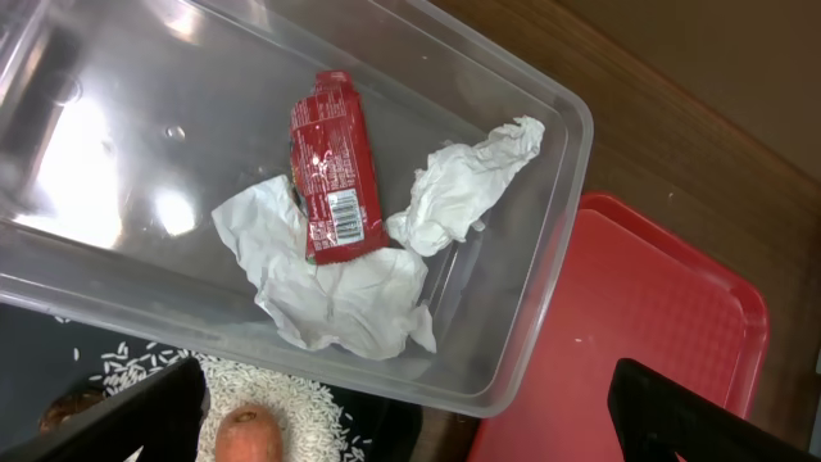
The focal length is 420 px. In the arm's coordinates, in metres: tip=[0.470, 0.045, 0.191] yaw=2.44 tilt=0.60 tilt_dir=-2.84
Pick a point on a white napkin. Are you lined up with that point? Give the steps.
White napkin: pixel (343, 303)
Spot straight below the gripper: (315, 298)
Gap right in the image ≈ 0.018 m
Gap up in the image ≈ -0.004 m
Image right, in the arm's axes = (cos(yaw), sin(yaw)) = (cos(2.44), sin(2.44)) = (-0.764, 0.645)
Image up, in the arm's axes = (-sin(yaw), cos(yaw)) = (-0.645, -0.764)
Move = gap right × image right + gap up × image up = 0.018 × (-0.764, 0.645) + (-0.004) × (-0.645, -0.764) = (-0.011, 0.015) m
New position = tip + move = (0.470, 0.045) + (-0.011, 0.015) = (0.459, 0.060) m
Distance to move = √((-0.011)² + 0.015²) = 0.019 m
Lined up (within 0.02 m)? 0.019 < 0.02, so yes
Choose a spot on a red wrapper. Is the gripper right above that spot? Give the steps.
Red wrapper: pixel (331, 159)
Spot straight below the gripper: (315, 298)
Gap right in the image ≈ 0.007 m
Gap up in the image ≈ 0.083 m
Image right, in the arm's axes = (cos(yaw), sin(yaw)) = (cos(2.44), sin(2.44)) = (-0.764, 0.645)
Image up, in the arm's axes = (-sin(yaw), cos(yaw)) = (-0.645, -0.764)
Move = gap right × image right + gap up × image up = 0.007 × (-0.764, 0.645) + 0.083 × (-0.645, -0.764) = (-0.059, -0.059) m
New position = tip + move = (0.470, 0.045) + (-0.059, -0.059) = (0.411, -0.014) m
Distance to move = √((-0.059)² + (-0.059)²) = 0.083 m
Lined up (within 0.02 m)? 0.083 ≥ 0.02, so no
